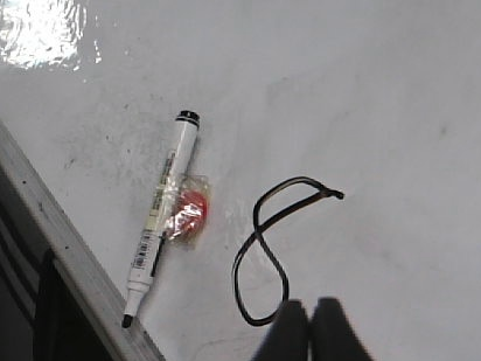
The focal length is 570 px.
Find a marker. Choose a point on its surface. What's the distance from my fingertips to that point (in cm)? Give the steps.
Where the fingertips would meet: at (316, 339), depth ≈ 11.7 cm
Marker: at (146, 259), depth ≈ 36.0 cm
Forward = object depth - fingertip depth = 36.0 - 11.7 = 24.3 cm
Right of the fingertips ≈ -10.5 cm
Down from the fingertips ≈ 1.6 cm
Distance = sqrt(forward^2 + right^2 + down^2) = sqrt(24.3^2 + (-10.5)^2 + 1.6^2) = 26.5 cm
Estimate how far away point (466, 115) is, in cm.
32.4
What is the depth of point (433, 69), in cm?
34.2
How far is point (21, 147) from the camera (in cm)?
45.1
